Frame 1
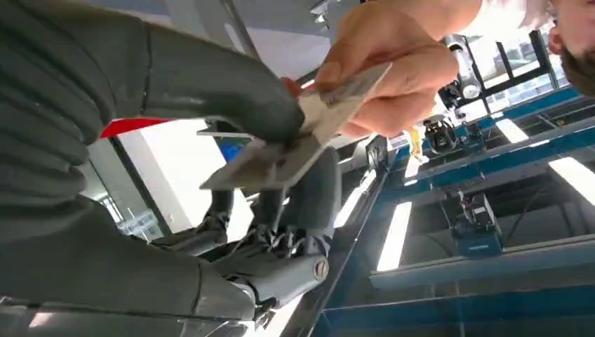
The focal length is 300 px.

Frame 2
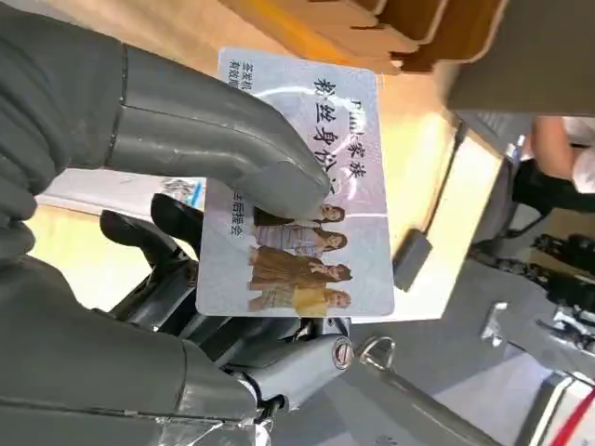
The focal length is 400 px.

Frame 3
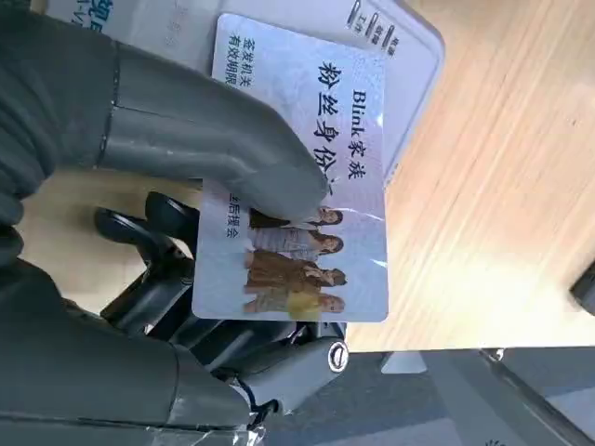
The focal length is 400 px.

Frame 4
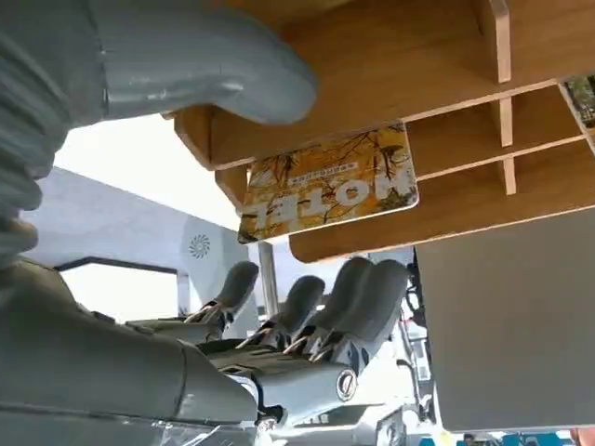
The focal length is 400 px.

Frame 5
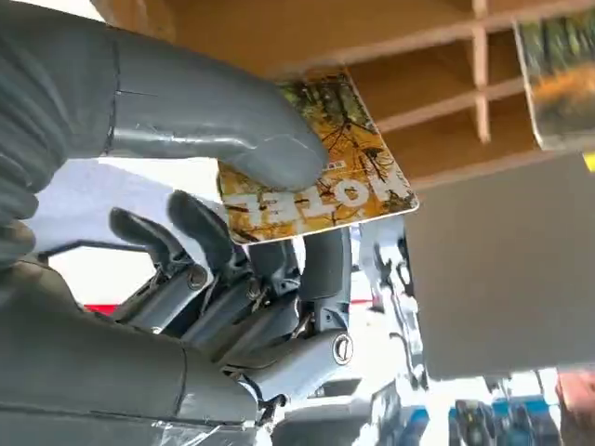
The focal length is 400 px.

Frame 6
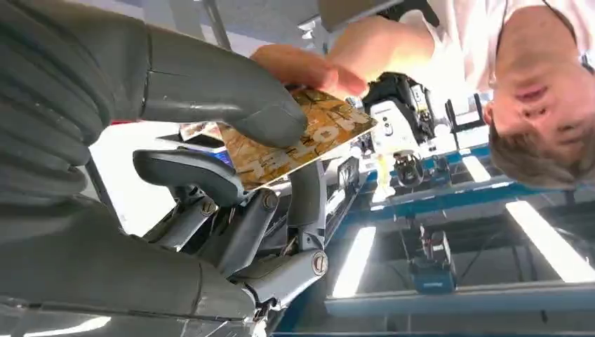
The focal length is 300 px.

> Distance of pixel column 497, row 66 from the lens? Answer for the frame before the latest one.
roughly 0.14m
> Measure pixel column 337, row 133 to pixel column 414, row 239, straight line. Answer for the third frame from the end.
roughly 0.06m
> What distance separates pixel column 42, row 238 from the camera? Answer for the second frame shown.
roughly 0.23m
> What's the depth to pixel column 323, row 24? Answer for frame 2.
roughly 0.22m
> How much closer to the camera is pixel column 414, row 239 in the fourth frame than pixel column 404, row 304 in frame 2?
0.37m
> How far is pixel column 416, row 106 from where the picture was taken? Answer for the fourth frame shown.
roughly 0.12m
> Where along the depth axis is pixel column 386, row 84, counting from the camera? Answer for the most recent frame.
roughly 2.20m
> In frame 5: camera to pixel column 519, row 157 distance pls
roughly 0.15m
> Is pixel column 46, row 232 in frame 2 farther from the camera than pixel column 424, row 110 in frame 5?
yes
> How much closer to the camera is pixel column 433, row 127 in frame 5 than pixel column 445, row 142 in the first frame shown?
1.87m
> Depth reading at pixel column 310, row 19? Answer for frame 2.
roughly 0.22m
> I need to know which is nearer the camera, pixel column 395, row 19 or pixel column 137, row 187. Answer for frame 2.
pixel column 395, row 19
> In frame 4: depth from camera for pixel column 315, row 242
roughly 0.18m
